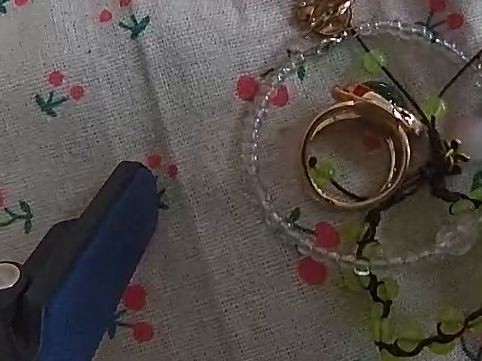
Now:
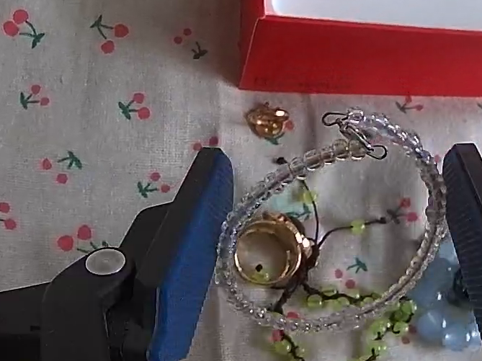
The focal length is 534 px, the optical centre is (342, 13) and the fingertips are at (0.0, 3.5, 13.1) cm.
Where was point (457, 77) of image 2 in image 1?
out of view
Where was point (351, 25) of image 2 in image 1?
out of view
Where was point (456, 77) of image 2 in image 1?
out of view
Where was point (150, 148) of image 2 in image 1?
[39, 40]
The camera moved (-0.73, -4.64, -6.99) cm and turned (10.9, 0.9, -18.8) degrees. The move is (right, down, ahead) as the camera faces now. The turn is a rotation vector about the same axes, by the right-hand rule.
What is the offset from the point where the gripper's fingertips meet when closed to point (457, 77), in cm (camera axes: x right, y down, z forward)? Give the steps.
Same point in image 1: out of view, so can't triangulate
Depth ~ 22.0 cm
Right of the camera = (x - centre x) * depth / focal length = (457 - 342) * 22.0 / 534 = 4.7 cm
Down from the camera = (y - centre y) * depth / focal length = (77 - 13) * 22.0 / 534 = 2.6 cm
Offset = (right, down, depth) - fingertips = (4.7, 2.6, 22.0) - (0.0, 3.5, 13.1) = (4.7, -0.9, 8.9) cm
If I closed now, would that point be between the fingertips? no
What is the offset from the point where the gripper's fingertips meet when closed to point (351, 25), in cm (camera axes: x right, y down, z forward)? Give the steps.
Same point in image 1: out of view, so can't triangulate
Depth ~ 17.7 cm
Right of the camera = (x - centre x) * depth / focal length = (351 - 342) * 17.7 / 534 = 0.3 cm
Down from the camera = (y - centre y) * depth / focal length = (25 - 13) * 17.7 / 534 = 0.4 cm
Offset = (right, down, depth) - fingertips = (0.3, 0.4, 17.7) - (0.0, 3.5, 13.1) = (0.3, -3.1, 4.6) cm
If I closed now, would that point be between the fingertips? no
